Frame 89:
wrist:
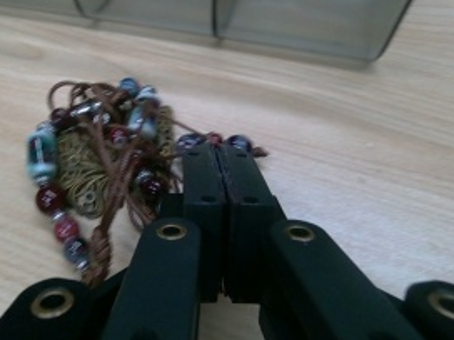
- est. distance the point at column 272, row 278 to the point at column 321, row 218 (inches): 1.8
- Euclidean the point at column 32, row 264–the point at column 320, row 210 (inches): 3.5
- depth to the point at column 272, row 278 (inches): 2.9
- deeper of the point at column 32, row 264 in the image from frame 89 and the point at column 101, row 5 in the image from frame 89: point at column 101, row 5 in the image from frame 89
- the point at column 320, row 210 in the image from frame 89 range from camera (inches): 4.5
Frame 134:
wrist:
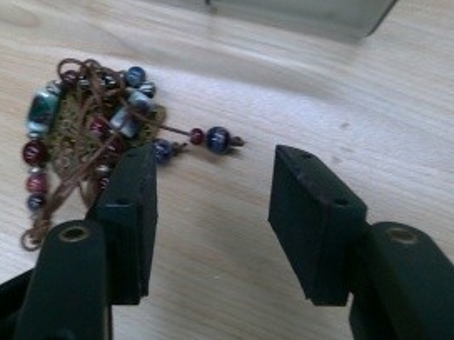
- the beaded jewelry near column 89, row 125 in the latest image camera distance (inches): 5.0
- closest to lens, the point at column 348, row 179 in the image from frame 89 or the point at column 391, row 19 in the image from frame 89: point at column 348, row 179 in the image from frame 89
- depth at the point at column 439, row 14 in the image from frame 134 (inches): 5.9
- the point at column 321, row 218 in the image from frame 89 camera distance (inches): 4.5
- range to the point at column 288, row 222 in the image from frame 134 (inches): 3.7
